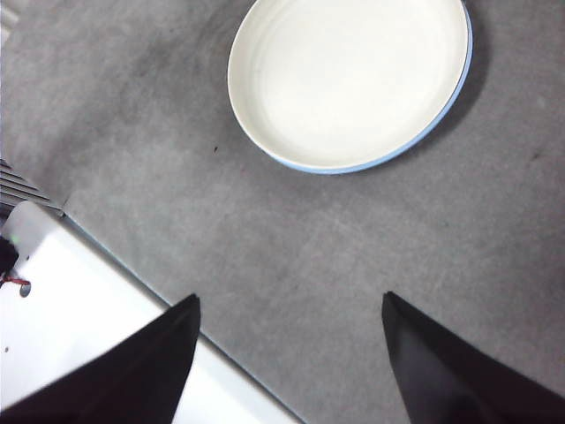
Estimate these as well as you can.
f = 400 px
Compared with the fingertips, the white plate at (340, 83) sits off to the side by 0.04 meters right.
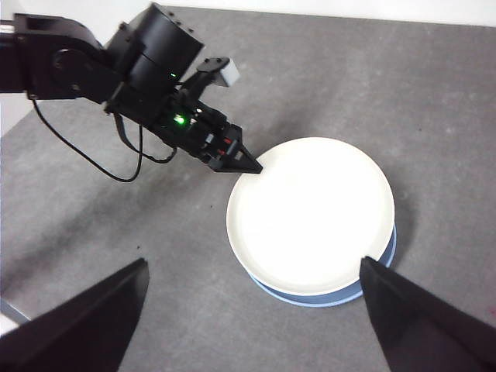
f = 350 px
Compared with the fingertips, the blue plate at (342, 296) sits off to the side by 0.10 meters right.
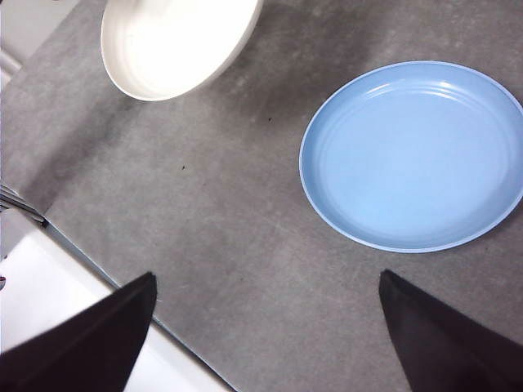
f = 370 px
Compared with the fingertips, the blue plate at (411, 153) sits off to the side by 0.14 meters right.
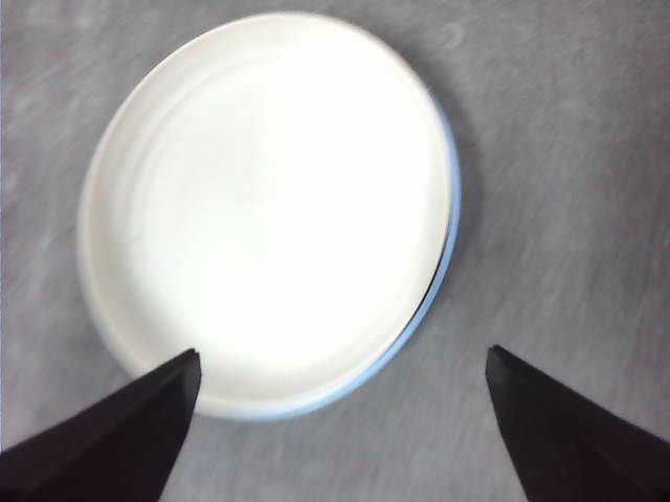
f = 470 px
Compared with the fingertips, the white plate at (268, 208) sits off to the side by 0.04 meters left.
